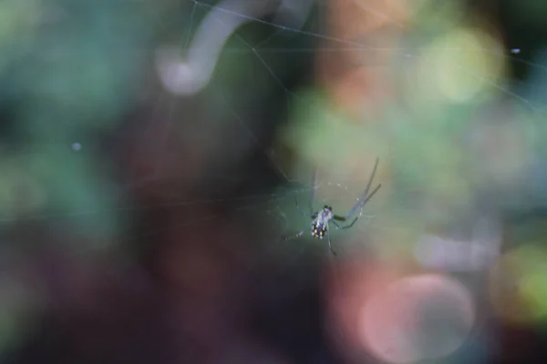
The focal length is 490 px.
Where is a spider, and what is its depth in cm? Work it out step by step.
Position in the image: (332, 217)
Edges: (285, 239), (381, 184)
Apparent span = √((381 - 285)² + (239 - 184)²) = 111 px
True span ≈ 2.2 cm
Distance from the camera = focal length × true span / apparent span = 490 × 2.2 / 111 = 9.7 cm
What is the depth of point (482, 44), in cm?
7.8
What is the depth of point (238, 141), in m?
0.088
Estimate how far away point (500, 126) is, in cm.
8.1
